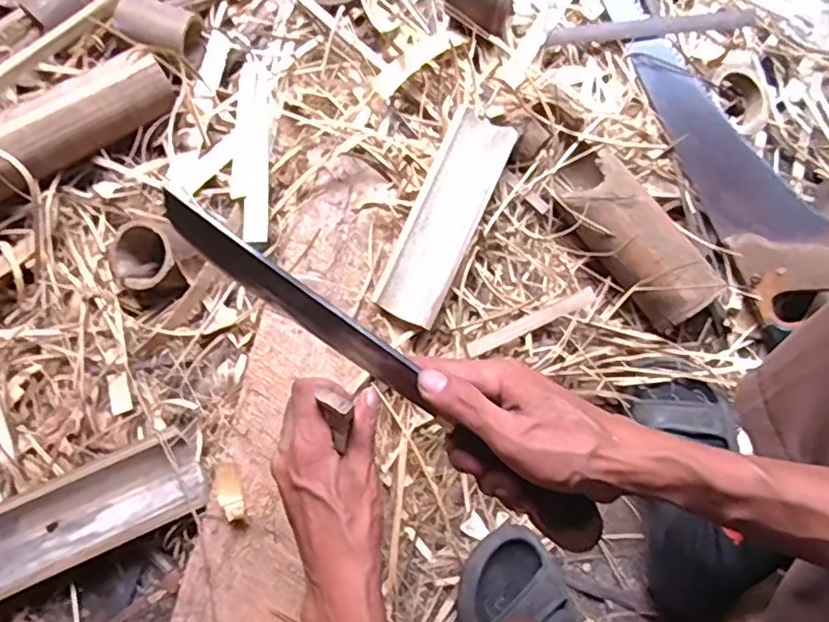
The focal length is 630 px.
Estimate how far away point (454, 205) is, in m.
0.631
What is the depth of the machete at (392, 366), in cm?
37.3
